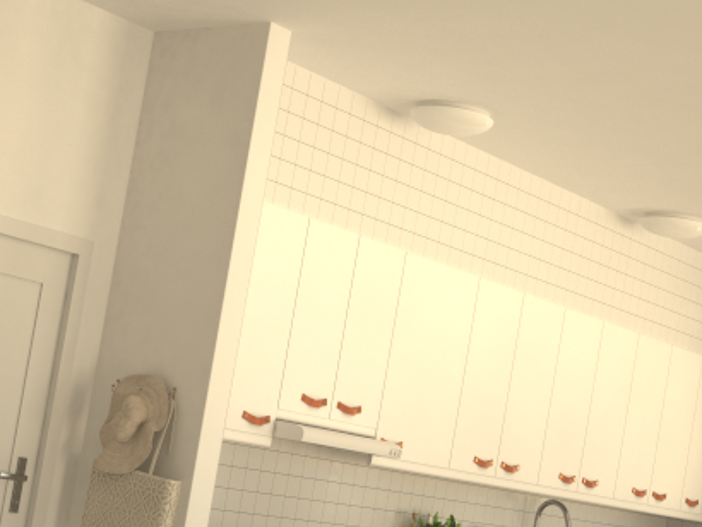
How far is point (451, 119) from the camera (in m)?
6.343
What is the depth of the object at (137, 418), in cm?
563.7
